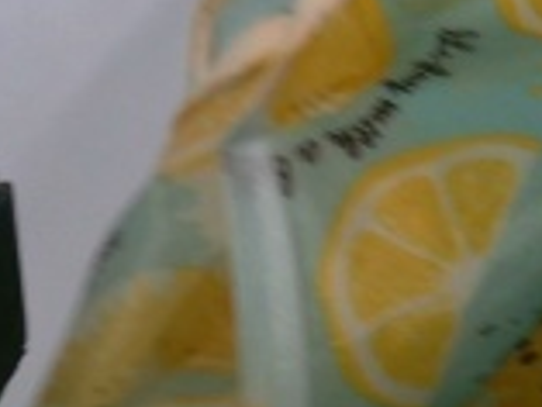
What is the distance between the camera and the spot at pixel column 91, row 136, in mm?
Roughly 217 mm.
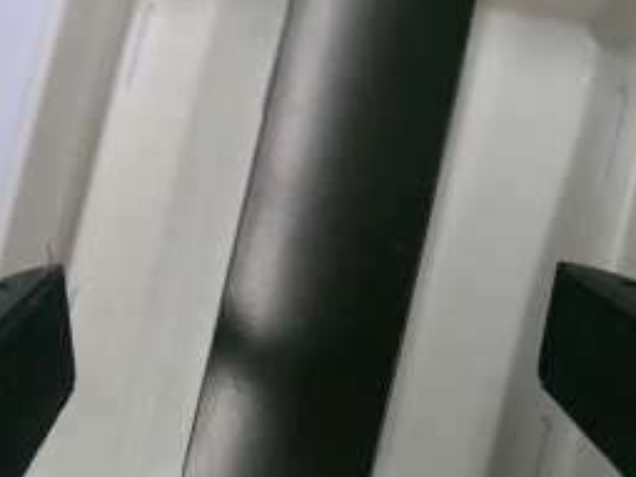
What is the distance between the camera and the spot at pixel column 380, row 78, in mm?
Roughly 146 mm.
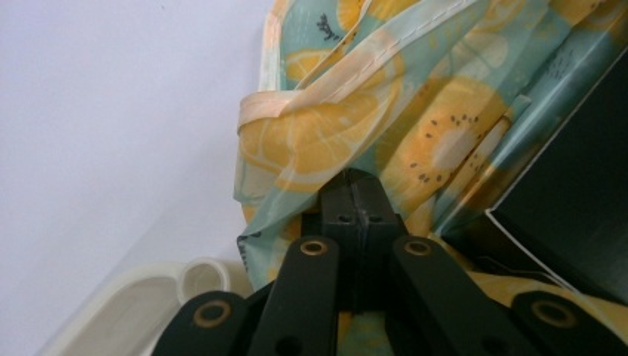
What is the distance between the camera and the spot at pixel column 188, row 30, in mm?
Roughly 173 mm.
